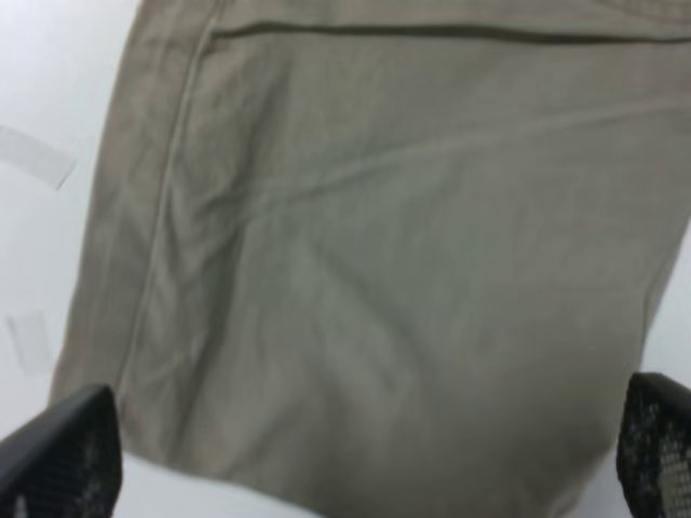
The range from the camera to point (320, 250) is 11 inches.
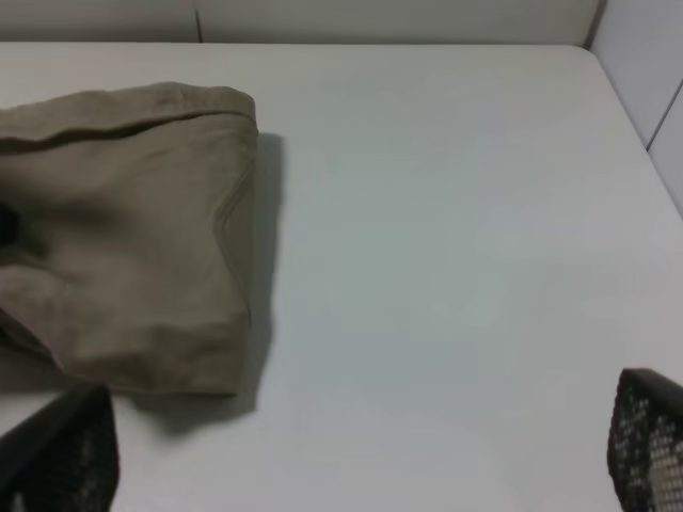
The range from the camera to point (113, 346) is 14 inches.
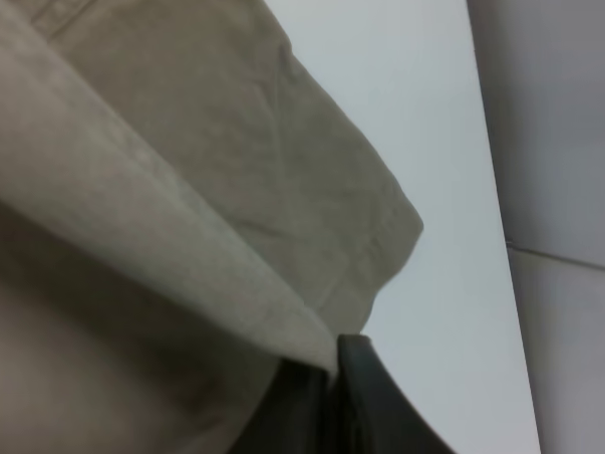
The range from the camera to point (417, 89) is 11 inches.
